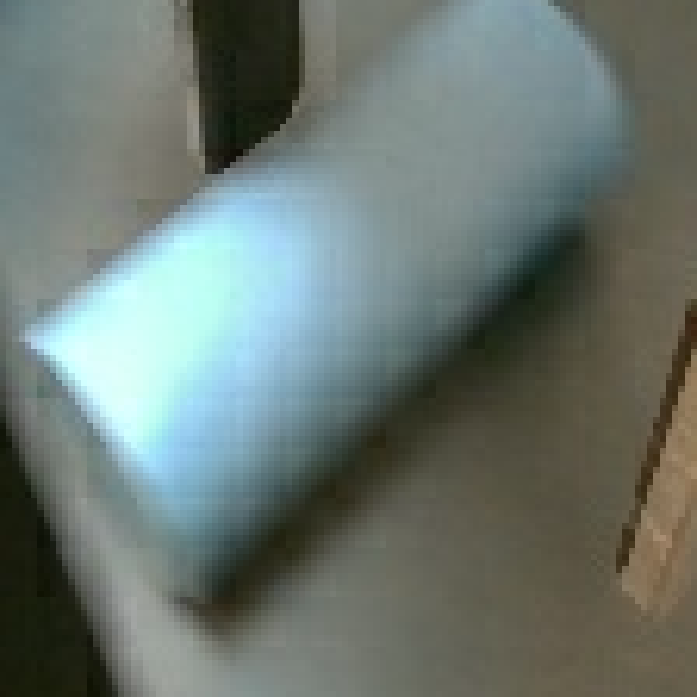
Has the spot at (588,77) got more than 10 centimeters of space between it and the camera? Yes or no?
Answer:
yes
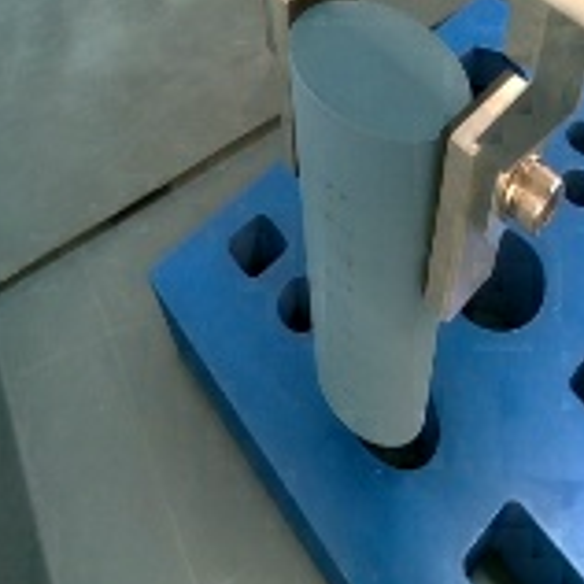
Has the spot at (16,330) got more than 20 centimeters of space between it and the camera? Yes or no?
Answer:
yes
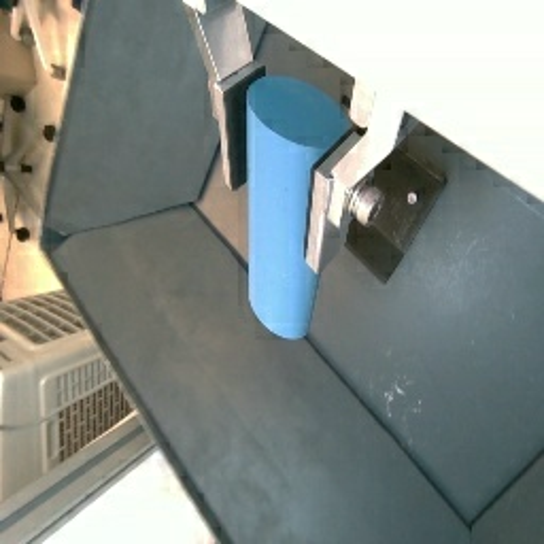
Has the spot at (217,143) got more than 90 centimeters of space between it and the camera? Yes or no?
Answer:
no
